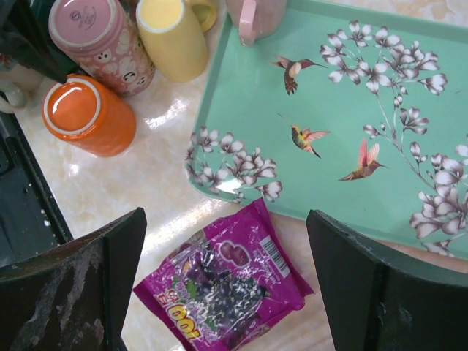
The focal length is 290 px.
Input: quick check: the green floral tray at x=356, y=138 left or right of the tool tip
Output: Right.
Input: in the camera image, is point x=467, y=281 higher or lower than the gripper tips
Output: Lower.
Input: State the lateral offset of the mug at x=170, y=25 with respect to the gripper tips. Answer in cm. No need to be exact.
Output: Left by 7 cm.
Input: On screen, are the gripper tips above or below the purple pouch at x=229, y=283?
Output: Above.
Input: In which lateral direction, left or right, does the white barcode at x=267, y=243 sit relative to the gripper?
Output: Right.
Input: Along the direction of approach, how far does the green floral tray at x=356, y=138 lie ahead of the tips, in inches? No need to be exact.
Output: Roughly 8 in.
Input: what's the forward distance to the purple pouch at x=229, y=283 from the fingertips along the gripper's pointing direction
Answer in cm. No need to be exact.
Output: Roughly 4 cm.
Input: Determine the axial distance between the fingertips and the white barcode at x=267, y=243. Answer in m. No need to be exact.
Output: Roughly 0.07 m.
